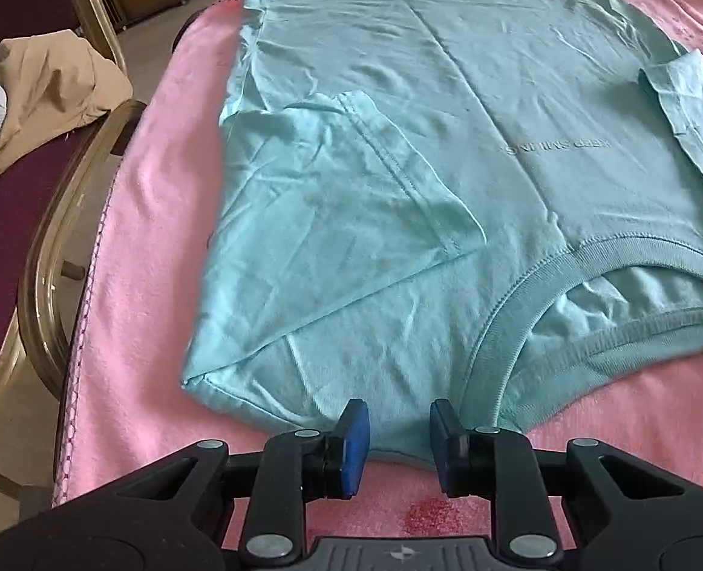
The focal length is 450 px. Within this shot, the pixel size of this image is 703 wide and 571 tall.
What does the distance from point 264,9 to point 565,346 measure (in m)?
0.455

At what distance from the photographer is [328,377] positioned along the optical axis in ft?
0.586

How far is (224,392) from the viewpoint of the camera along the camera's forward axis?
0.181 m

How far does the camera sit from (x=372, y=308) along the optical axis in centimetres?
19.1

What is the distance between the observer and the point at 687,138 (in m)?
0.208

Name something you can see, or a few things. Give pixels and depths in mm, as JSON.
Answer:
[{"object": "pink blanket", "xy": [147, 257], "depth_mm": 245}, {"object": "light blue shirt", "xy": [461, 136], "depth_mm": 241}]

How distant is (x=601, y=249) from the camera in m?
0.182

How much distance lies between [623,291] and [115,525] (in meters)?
0.195

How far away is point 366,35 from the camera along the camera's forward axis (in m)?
0.339

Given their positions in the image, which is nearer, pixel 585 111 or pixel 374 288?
pixel 374 288

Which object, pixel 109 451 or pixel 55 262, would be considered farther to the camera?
pixel 55 262

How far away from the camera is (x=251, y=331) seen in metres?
0.196

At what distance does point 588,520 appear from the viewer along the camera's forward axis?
6.8 centimetres

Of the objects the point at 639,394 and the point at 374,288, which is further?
the point at 374,288

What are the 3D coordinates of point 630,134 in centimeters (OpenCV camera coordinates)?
(16.2, -9.3, 22.1)

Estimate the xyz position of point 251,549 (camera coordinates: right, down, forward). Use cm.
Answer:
(-1.6, 4.0, 6.0)

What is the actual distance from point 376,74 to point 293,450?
276 mm

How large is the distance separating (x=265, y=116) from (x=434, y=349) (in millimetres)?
179
